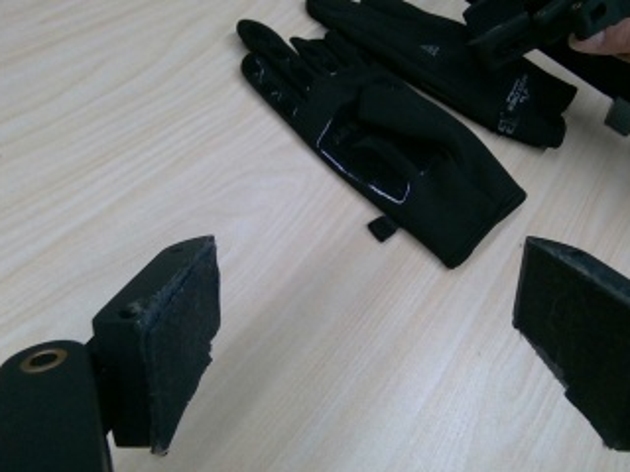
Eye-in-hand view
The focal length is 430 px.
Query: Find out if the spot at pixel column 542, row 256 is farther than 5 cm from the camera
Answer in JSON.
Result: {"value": true}
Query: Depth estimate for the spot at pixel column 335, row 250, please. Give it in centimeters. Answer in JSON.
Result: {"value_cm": 23.6}
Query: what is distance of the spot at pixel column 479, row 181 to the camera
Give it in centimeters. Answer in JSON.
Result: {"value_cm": 26.2}
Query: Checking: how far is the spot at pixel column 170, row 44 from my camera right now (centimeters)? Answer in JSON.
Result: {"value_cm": 28.6}
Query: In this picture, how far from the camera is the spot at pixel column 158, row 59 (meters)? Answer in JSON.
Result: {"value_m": 0.277}
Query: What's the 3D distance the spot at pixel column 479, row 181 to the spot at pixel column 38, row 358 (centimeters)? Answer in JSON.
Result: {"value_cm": 24.9}
